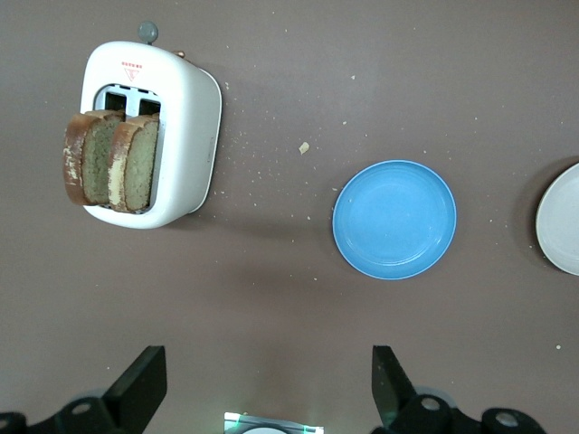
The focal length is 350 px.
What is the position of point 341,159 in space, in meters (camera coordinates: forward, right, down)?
(0.571, 0.080, -0.100)

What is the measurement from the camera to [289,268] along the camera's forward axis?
2.021 feet

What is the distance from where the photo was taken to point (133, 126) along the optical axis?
0.361 metres

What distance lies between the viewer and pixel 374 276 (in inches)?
23.21

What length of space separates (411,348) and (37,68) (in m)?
0.795

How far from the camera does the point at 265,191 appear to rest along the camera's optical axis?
58.8 centimetres

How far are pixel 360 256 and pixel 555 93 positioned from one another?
391 millimetres

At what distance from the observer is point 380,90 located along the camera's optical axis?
0.544m

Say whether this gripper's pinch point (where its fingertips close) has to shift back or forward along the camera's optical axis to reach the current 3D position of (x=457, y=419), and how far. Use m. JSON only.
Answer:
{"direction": "back", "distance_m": 0.064}

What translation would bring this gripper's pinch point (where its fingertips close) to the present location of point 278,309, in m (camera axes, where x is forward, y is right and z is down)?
(0.470, -0.015, 0.099)

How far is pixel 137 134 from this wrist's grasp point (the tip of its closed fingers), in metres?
0.295

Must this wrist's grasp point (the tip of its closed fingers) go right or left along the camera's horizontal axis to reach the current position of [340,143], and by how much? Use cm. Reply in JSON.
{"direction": "right", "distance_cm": 8.8}

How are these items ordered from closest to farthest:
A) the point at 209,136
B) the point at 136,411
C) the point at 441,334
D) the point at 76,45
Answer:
1. the point at 136,411
2. the point at 209,136
3. the point at 76,45
4. the point at 441,334

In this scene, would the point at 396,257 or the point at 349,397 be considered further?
the point at 349,397

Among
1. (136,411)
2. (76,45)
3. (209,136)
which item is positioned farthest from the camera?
(76,45)

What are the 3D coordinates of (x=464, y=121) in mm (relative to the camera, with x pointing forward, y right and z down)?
(549, 271, -156)

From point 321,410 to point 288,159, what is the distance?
48.3 centimetres

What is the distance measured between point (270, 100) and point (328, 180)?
15.8 centimetres

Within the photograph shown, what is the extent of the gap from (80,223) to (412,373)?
0.664 meters

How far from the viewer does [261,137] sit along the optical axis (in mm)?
569

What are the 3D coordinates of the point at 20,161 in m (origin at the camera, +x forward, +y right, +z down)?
(0.596, -0.467, -0.102)

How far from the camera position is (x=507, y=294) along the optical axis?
60.8cm

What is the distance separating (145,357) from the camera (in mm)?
136

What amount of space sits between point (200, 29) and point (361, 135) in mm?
299

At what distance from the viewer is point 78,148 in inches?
13.79

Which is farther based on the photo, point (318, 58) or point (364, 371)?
point (364, 371)
